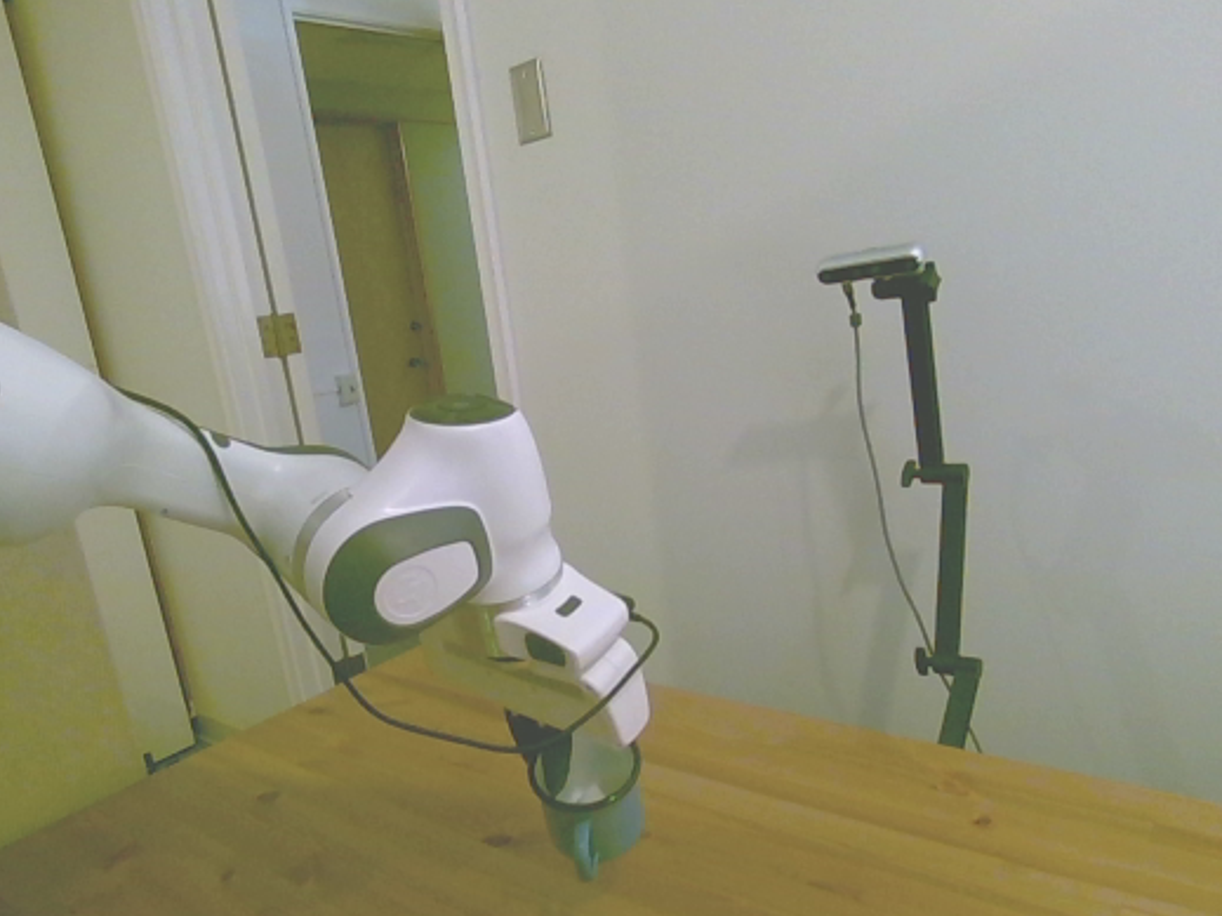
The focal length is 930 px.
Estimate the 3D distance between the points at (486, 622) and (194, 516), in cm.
20.1
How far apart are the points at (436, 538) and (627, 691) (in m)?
0.183
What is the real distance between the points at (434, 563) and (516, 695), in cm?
18.2
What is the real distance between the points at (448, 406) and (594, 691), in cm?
21.4
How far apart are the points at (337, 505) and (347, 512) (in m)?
0.014
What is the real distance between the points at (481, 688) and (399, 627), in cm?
18.2
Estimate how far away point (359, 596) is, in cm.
54.8
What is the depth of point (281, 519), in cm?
60.5
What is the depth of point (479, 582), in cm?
58.8
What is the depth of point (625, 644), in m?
0.652
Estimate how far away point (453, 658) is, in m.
0.734
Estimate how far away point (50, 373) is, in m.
0.429
